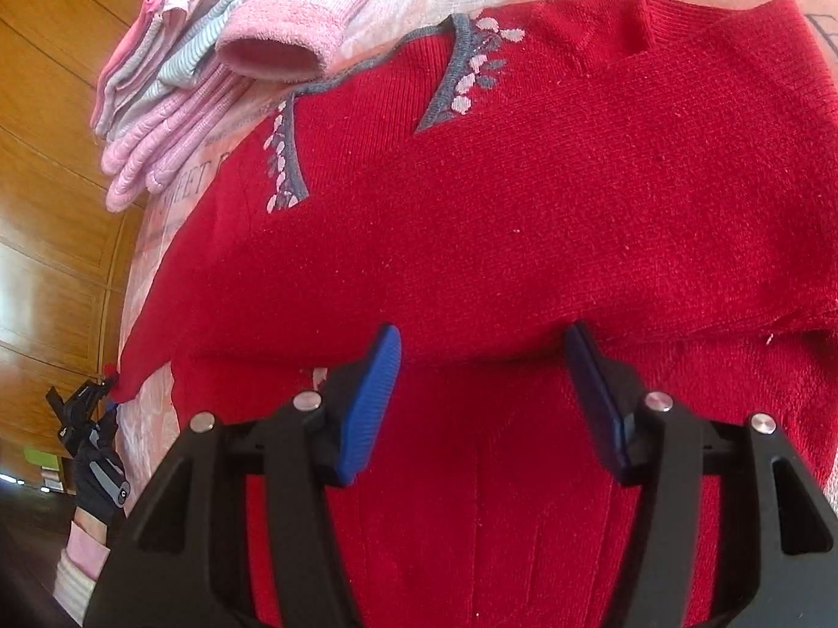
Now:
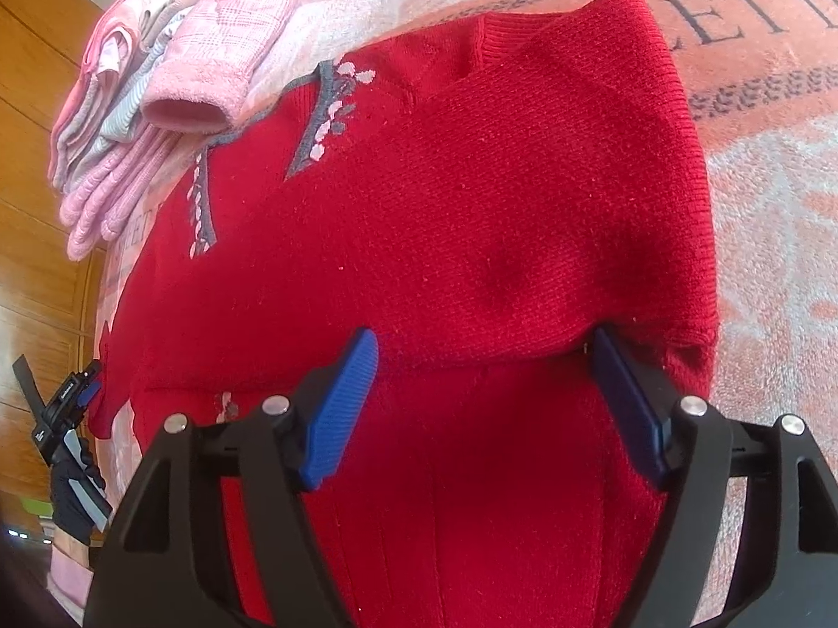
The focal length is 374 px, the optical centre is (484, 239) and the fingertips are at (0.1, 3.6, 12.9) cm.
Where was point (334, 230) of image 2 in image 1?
[504, 189]
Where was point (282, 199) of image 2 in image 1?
[420, 151]
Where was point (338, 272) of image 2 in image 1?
[512, 236]
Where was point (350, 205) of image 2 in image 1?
[525, 163]
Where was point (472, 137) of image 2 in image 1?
[666, 110]
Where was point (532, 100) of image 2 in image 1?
[721, 85]
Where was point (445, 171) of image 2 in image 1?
[640, 141]
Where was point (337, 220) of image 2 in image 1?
[508, 179]
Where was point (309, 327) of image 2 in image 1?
[467, 295]
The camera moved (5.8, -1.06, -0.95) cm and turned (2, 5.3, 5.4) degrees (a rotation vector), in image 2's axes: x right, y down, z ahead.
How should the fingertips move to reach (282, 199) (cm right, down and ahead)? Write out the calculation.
Same point in image 1: (420, 151)
Lens distortion: too large to triangulate
Depth ≈ 17.6 cm
Right of the camera ≈ -10.7 cm
Down from the camera ≈ -2.1 cm
Offset = (right, down, depth) - fingertips = (-10.7, -2.1, 17.6) - (0.1, 3.6, 12.9) = (-10.8, -5.7, 4.7) cm
Would the fingertips close on that exact spot? no
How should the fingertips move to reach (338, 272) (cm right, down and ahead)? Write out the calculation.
Same point in image 1: (512, 236)
Lens distortion: small
Corrected for the turn = (512, 236) rotated by (-2, -5.3, -5.4) degrees = (478, 248)
Disparity in x = 478 - 338 = 140 px
Pixels from centre = 478 - 484 = -6 px
Depth = (focal length · move right - pixels from centre · move ahead) / disparity = (374 · 5.8 - (-6) · (-0.95)) / 140 = (2169.2 - 5.7) / 140 = 2163.5 / 140 = 15.5 cm
Right of the camera ≈ -6.4 cm
Down from the camera ≈ 1.5 cm
Offset = (right, down, depth) - fingertips = (-6.4, 1.5, 15.5) - (0.1, 3.6, 12.9) = (-6.5, -2.1, 2.6) cm
Would the fingertips close on that exact spot? no
